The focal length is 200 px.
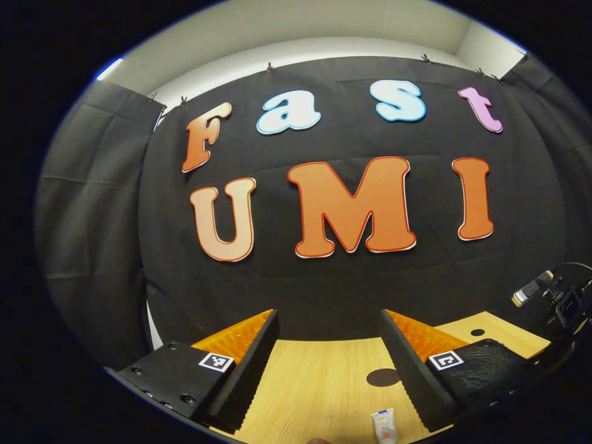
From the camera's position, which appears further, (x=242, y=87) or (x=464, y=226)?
(x=242, y=87)

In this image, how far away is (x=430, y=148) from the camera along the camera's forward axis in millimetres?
471

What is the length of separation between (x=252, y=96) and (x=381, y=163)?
610 millimetres

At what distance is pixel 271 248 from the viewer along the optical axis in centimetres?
62.2

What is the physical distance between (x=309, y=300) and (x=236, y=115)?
83.4 centimetres

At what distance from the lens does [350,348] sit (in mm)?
511

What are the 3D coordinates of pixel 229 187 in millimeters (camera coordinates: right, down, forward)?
(-238, -138, 664)

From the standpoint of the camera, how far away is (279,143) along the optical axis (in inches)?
24.02

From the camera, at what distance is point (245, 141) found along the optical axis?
25.61 inches

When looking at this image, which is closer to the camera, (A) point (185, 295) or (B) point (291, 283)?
(B) point (291, 283)

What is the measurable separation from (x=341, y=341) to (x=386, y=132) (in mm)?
819

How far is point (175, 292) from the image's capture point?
782 mm

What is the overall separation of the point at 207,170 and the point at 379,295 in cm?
79.4

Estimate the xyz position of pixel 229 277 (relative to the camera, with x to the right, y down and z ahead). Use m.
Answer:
(-0.251, 0.227, 0.678)

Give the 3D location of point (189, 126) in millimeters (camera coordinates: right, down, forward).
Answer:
(-542, -519, 759)

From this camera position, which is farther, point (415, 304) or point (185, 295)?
point (185, 295)

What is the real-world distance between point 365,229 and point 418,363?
50.0cm

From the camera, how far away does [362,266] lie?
541 millimetres

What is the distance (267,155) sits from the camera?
0.622 m

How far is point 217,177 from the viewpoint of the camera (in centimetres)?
68.5

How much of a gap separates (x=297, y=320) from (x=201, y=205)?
596 mm
